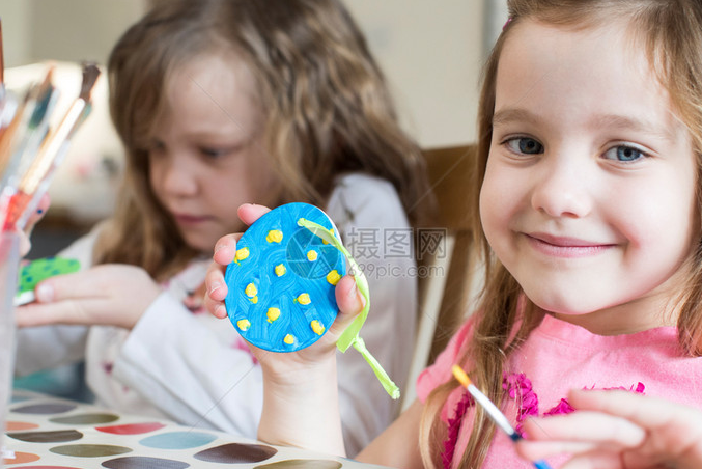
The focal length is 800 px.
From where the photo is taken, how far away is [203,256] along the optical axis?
42.7 inches

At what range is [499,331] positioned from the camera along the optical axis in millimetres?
715

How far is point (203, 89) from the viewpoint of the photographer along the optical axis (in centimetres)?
99

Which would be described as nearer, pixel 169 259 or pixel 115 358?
pixel 115 358

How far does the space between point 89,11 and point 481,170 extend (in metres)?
2.54

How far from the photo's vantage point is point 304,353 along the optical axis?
0.66m

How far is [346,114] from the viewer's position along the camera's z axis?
1088 mm

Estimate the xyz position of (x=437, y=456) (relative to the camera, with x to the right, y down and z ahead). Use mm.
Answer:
(71, 183, 657)

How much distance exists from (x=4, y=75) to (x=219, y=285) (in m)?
0.20

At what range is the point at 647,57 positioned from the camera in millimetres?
562

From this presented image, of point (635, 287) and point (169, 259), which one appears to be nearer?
point (635, 287)

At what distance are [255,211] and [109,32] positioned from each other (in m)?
2.54

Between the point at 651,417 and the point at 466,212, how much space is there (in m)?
0.50

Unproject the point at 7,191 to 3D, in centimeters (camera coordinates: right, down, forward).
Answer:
(-14, -2, 32)

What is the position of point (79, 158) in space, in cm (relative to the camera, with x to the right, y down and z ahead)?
(-86, -24, 256)

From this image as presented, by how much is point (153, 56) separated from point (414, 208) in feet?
1.26

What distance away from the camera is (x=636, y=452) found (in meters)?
0.38

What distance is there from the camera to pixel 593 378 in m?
0.62

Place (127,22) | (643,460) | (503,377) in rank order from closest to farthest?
(643,460) → (503,377) → (127,22)

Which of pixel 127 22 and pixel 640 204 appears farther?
pixel 127 22

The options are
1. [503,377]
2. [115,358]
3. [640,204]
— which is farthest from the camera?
[115,358]

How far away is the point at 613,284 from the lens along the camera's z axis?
1.91ft

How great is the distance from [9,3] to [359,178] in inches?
92.5
